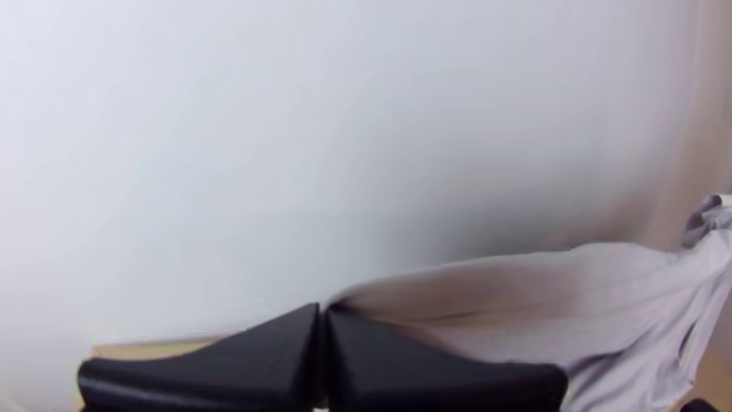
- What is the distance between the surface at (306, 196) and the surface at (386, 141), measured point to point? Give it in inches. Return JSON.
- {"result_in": 4.7}
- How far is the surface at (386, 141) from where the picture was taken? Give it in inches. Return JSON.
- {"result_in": 16.9}
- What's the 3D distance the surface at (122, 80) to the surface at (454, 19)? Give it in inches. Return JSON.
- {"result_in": 15.0}
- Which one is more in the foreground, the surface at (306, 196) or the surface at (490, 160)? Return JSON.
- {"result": "surface at (306, 196)"}
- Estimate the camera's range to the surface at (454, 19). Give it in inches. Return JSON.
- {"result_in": 14.6}
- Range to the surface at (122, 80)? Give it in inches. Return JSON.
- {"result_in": 11.1}
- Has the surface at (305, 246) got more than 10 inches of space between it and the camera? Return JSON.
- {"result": true}
